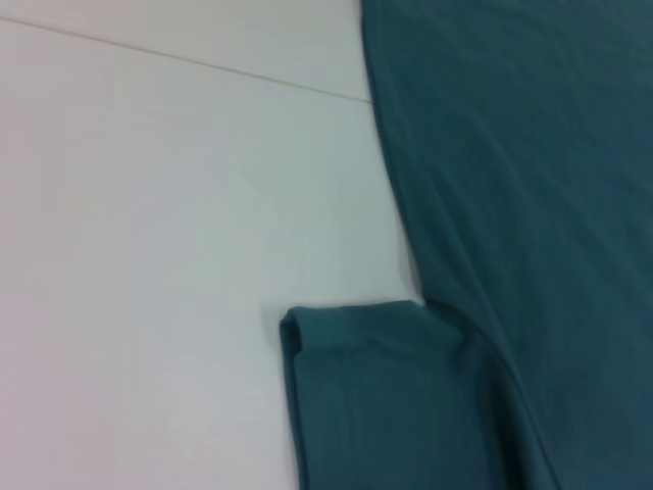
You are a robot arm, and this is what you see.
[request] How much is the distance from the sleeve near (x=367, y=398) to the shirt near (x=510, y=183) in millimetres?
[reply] Approximately 169mm.
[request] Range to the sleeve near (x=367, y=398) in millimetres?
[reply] Approximately 250mm.
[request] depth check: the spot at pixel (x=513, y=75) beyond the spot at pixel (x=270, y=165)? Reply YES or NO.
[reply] YES.
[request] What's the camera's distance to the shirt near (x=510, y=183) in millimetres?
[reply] Approximately 356mm.
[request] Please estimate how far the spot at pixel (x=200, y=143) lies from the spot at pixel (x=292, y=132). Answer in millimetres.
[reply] Approximately 52mm.
